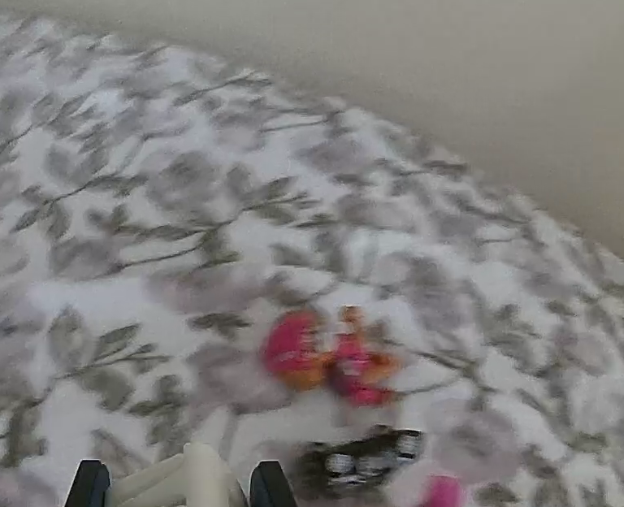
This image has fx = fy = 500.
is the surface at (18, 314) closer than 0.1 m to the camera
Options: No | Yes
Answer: No
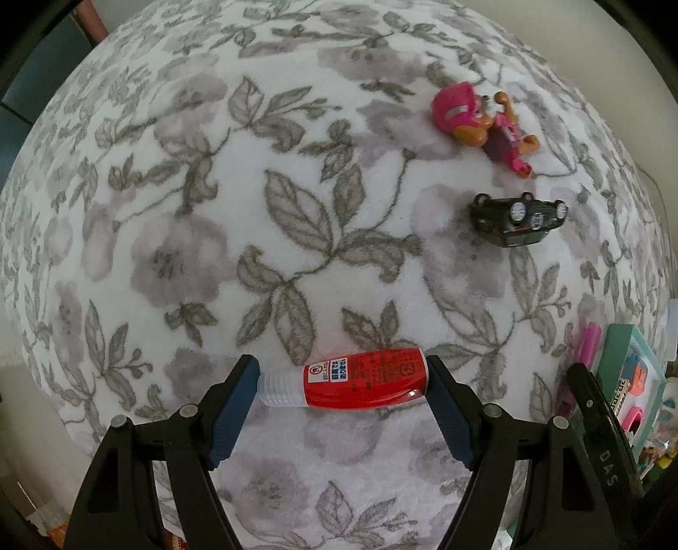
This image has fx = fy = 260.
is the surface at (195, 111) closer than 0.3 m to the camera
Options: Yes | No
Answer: Yes
